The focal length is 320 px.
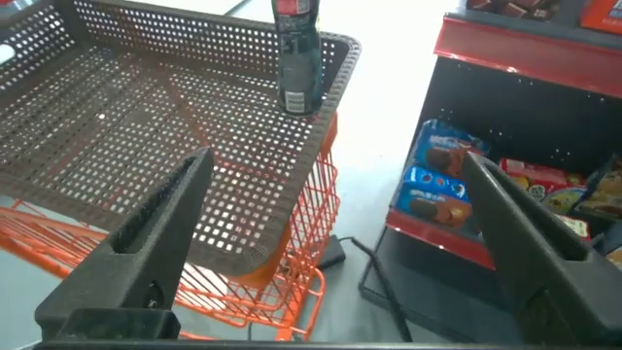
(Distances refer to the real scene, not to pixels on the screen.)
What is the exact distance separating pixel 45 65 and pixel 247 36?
1.134 ft

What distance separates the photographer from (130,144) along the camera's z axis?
428 mm

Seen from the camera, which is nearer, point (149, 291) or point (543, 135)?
point (149, 291)

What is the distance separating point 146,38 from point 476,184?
57.7 cm

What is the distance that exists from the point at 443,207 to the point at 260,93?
383 millimetres

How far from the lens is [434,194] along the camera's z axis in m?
0.580

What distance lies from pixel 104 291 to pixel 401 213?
2.058ft

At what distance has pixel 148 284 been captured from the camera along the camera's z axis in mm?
78

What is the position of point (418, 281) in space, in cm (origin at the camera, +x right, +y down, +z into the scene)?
(28.0, 27.1, 83.3)

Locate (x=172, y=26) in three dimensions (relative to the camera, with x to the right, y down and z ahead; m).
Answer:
(-0.220, -0.239, 0.498)

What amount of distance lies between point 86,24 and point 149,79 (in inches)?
6.58

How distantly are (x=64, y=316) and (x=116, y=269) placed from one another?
12mm

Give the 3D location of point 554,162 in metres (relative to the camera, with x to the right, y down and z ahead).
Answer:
(0.430, -0.027, 0.559)

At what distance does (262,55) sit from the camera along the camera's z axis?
1.603 ft

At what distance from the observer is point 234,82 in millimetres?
507

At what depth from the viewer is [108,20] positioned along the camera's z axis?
1.713ft

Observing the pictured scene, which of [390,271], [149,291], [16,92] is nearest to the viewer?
[149,291]

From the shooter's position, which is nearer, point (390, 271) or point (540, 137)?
point (540, 137)

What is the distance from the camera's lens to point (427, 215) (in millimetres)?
618

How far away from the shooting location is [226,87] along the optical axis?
0.498 meters

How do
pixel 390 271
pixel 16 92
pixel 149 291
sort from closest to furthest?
pixel 149 291, pixel 16 92, pixel 390 271

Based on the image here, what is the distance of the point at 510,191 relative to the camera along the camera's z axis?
10.2 centimetres
